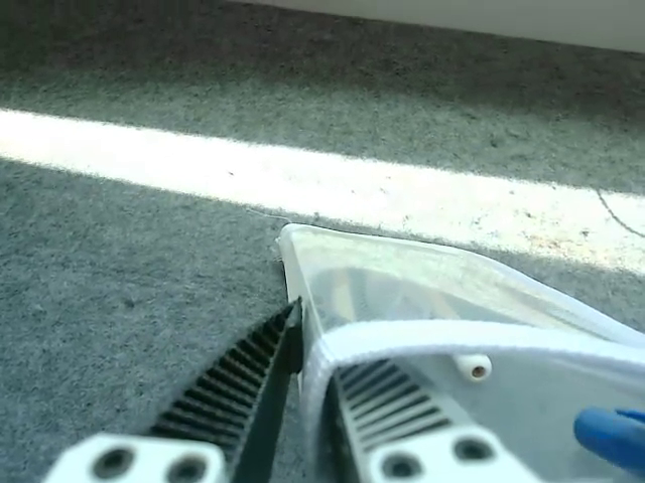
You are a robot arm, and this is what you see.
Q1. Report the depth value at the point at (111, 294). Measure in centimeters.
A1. 28.5

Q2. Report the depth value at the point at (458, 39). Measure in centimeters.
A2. 42.5

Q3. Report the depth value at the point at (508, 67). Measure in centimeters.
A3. 40.8

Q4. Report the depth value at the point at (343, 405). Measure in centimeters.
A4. 9.0

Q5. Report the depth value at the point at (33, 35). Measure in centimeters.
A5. 40.8

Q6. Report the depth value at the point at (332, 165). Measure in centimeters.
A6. 34.4

